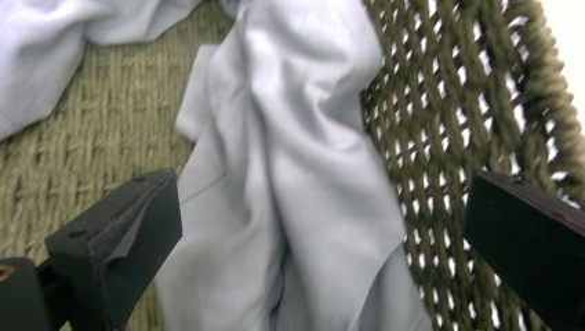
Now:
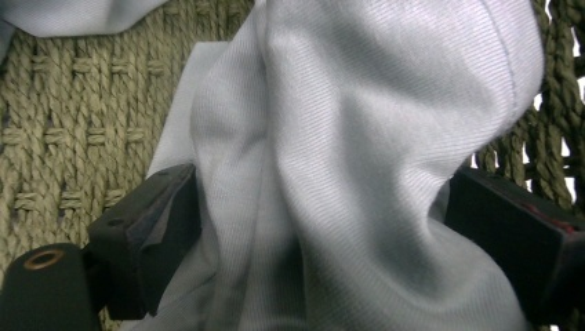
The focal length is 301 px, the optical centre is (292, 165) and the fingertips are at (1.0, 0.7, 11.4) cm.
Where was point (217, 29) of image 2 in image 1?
[211, 38]
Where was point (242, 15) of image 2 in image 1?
[227, 29]
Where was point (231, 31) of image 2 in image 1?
[220, 38]
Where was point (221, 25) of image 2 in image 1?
[214, 35]
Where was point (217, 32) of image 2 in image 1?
[211, 40]
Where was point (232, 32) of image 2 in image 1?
[221, 39]
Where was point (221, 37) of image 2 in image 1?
[215, 42]
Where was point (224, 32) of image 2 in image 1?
[216, 39]
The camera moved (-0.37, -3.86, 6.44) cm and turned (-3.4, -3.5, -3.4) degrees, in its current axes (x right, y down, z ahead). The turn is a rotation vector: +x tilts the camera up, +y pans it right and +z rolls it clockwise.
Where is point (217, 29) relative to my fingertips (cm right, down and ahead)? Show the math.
Same point in image 1: (211, 38)
Lens distortion: small
With the camera's turn undone = (211, 38) rotated by (3.4, 3.5, 3.4) degrees = (237, 14)
Shift in x = 237 - 217 = 20 px
Pixels from centre = 237 - 292 = -55 px
Depth = (focal length * move right - pixels from centre * move ahead) / shift = (301 * (-0.37) - (-55) * 6.44) / 20 = (-111.37 - (-354.2)) / 20 = 242.83 / 20 = 12.1 cm
Right of the camera = (x - centre x) * depth / focal length = (217 - 292) * 12.1 / 301 = -3.0 cm
Down from the camera = (y - centre y) * depth / focal length = (29 - 165) * 12.1 / 301 = -5.5 cm
Offset = (right, down, depth) - fingertips = (-3.0, -5.5, 12.1) - (1.0, 0.7, 11.4) = (-4.0, -6.2, 0.7) cm
Between the fingers? no
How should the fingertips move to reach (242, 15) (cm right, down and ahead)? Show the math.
Same point in image 1: (227, 29)
Lens distortion: small
With the camera's turn undone = (227, 29) rotated by (3.4, 3.5, 3.4) degrees = (253, 5)
Shift in x = 253 - 242 = 11 px
Pixels from centre = 253 - 292 = -39 px
Depth = (focal length * move right - pixels from centre * move ahead) / shift = (301 * (-0.37) - (-39) * 6.44) / 11 = (-111.37 - (-251.16)) / 11 = 139.79 / 11 = 12.7 cm
Right of the camera = (x - centre x) * depth / focal length = (242 - 292) * 12.7 / 301 = -2.1 cm
Down from the camera = (y - centre y) * depth / focal length = (15 - 165) * 12.7 / 301 = -6.3 cm
Offset = (right, down, depth) - fingertips = (-2.1, -6.3, 12.7) - (1.0, 0.7, 11.4) = (-3.1, -7.0, 1.3) cm
Between the fingers? no
